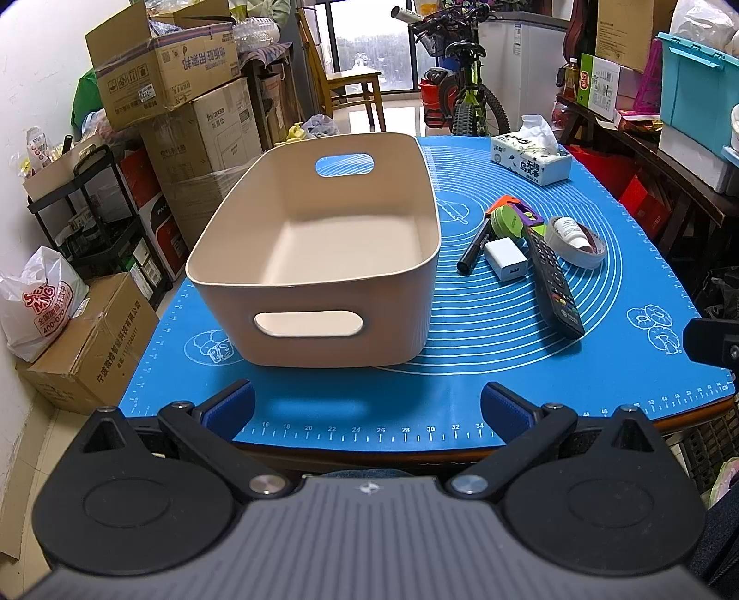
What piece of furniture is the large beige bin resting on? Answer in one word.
Table
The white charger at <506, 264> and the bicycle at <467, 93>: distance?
38.0 in
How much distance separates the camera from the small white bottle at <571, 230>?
14.5 in
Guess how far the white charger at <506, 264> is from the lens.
14.0 in
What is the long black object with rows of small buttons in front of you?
A remote control
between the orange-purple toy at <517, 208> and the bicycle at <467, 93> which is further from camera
the bicycle
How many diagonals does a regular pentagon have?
A regular pentagon has five diagonals.
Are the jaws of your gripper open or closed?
Open
